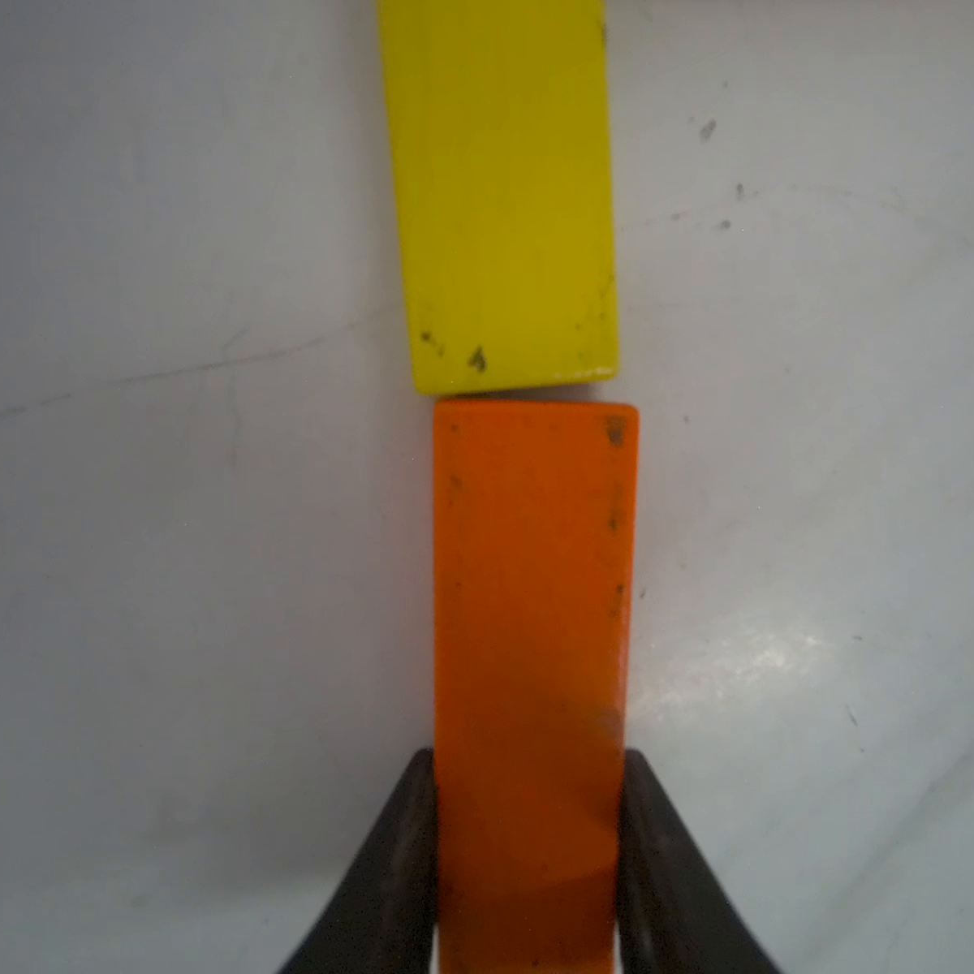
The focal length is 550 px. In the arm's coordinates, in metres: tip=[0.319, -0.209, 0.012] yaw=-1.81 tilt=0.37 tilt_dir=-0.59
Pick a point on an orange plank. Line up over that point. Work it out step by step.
Orange plank: pixel (528, 591)
Where the gripper would land: (529, 783)
Offset right in the image ≈ -0.002 m
Offset up in the image ≈ 0.038 m
Image right, in the arm's axes = (cos(yaw), sin(yaw)) = (cos(-1.81), sin(-1.81)) = (-0.237, -0.972)
Image up, in the arm's axes = (-sin(yaw), cos(yaw)) = (0.972, -0.237)
Move = offset right · image right + offset up · image up = -0.002 · (-0.237, -0.972) + 0.038 · (0.972, -0.237) = (0.037, -0.007) m
New position = tip + move = (0.319, -0.209) + (0.037, -0.007) = (0.356, -0.216) m
Distance to move = √(0.037² + (-0.007)²) = 0.038 m
Already lined up (within 0.02 m)? 0.038 ≥ 0.02, so no
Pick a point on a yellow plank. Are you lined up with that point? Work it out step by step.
Yellow plank: pixel (504, 193)
Where the gripper would land: (529, 783)
Offset right in the image ≈ -0.005 m
Offset up in the image ≈ 0.087 m
Image right, in the arm's axes = (cos(yaw), sin(yaw)) = (cos(-1.81), sin(-1.81)) = (-0.237, -0.972)
Image up, in the arm's axes = (-sin(yaw), cos(yaw)) = (0.972, -0.237)
Move = offset right · image right + offset up · image up = -0.005 · (-0.237, -0.972) + 0.087 · (0.972, -0.237) = (0.086, -0.016) m
New position = tip + move = (0.319, -0.209) + (0.086, -0.016) = (0.405, -0.225) m
Distance to move = √(0.086² + (-0.016)²) = 0.087 m
Lined up (within 0.02 m)? 0.087 ≥ 0.02, so no
